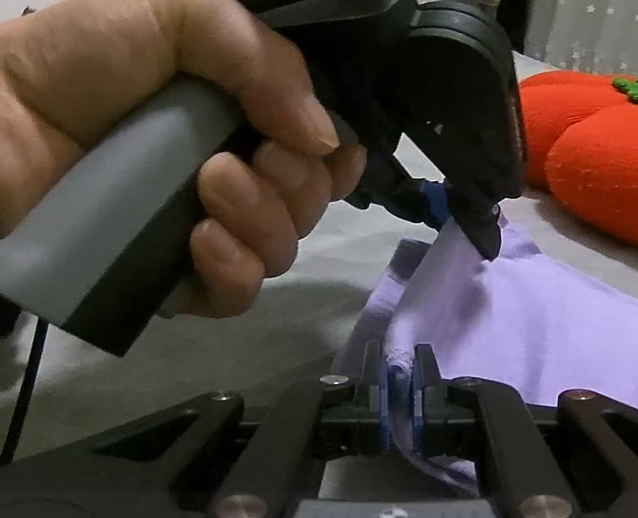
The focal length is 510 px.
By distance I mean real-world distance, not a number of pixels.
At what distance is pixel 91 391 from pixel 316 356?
96 millimetres

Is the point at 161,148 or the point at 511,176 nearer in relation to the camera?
the point at 161,148

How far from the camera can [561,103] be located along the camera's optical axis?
15.27 inches

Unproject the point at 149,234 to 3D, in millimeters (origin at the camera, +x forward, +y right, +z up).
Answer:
(131, -45, 6)

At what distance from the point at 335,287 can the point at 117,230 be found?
0.16 meters

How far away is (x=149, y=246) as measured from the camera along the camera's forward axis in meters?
0.13

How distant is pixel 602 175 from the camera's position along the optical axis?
1.042 ft

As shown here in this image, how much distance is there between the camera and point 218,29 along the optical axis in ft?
0.43

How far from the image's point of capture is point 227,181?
141mm

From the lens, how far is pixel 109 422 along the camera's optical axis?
0.18 metres

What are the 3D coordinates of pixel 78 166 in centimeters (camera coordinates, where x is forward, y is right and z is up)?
(12.4, -6.4, 2.3)

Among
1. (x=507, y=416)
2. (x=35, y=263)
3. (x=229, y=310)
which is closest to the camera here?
(x=507, y=416)

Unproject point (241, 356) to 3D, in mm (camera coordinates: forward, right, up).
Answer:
(216, -33, -41)

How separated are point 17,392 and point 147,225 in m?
0.11

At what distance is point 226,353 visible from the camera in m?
0.22

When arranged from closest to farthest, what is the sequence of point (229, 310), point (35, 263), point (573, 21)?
1. point (35, 263)
2. point (229, 310)
3. point (573, 21)

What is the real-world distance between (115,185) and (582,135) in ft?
1.08

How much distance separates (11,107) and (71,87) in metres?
0.02

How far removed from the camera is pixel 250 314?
0.24m

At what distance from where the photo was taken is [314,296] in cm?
25.9

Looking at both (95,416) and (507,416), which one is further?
(95,416)

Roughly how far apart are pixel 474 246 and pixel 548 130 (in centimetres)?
21.5

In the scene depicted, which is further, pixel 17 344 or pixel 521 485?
pixel 17 344
